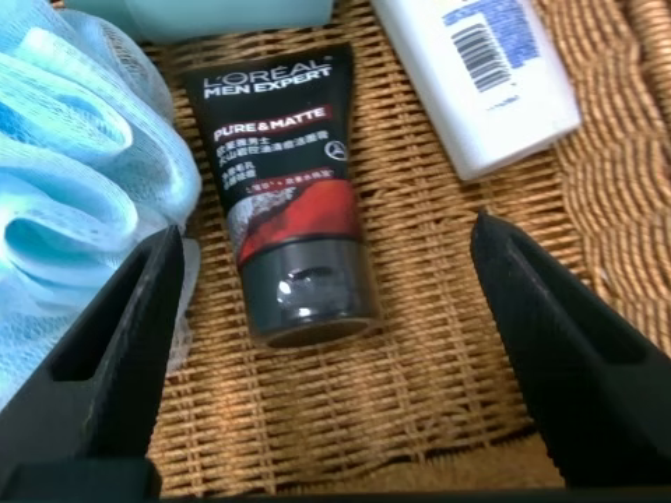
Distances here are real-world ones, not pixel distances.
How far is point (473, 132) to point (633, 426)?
approx. 136 mm
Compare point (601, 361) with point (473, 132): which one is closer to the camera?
point (601, 361)
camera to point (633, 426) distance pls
approx. 69 mm
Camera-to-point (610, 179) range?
approx. 185 mm
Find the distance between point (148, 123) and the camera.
approx. 118 mm
